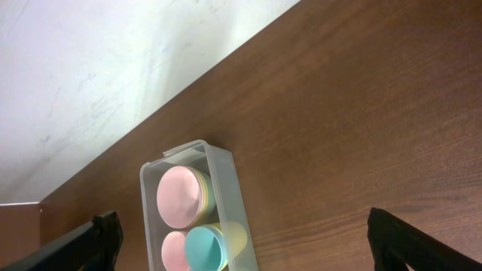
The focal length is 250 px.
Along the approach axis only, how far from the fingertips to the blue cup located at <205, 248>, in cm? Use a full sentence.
The blue cup located at <205, 248> lies ahead of the gripper tips, along the gripper axis, by 21.2 cm.

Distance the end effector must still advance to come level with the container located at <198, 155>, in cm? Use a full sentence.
Counting only the direction the gripper points, the container located at <198, 155> is ahead of the jaw tips by 36.4 cm.

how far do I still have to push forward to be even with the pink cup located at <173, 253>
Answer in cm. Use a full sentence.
To be level with the pink cup located at <173, 253>, the gripper must still advance 24.4 cm.

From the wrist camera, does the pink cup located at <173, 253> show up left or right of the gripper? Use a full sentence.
To line up with the pink cup located at <173, 253>, the gripper must shift left.

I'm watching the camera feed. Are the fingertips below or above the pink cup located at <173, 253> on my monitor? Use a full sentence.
In the 2D image, the fingertips are above the pink cup located at <173, 253>.

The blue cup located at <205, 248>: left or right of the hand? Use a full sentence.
The blue cup located at <205, 248> lies to the gripper's left.

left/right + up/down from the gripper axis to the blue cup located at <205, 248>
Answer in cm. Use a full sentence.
To center the blue cup located at <205, 248> on the tool axis, the gripper moves 5.6 cm to the left and 26.2 cm down.

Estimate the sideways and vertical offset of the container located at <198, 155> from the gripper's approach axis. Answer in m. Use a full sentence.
The sideways and vertical offset from the gripper's axis to the container located at <198, 155> is 0.085 m to the left and 0.175 m down.

